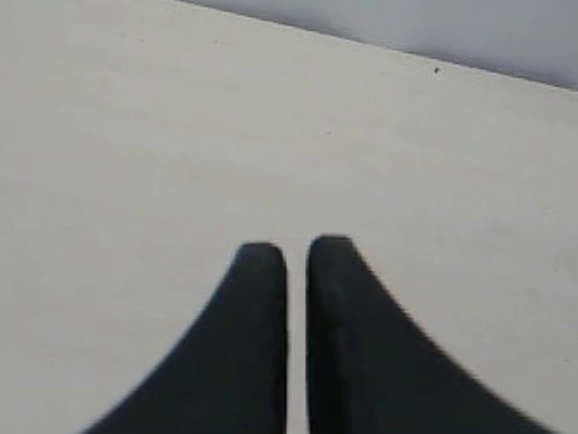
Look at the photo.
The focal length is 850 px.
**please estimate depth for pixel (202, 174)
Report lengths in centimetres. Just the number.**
49.5

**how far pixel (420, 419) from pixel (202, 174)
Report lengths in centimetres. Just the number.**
42.8

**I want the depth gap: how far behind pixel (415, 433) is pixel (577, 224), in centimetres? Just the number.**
48.4

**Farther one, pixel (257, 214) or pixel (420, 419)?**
pixel (257, 214)

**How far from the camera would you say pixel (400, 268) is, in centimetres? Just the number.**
47.1

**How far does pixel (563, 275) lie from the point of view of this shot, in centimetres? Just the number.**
50.6

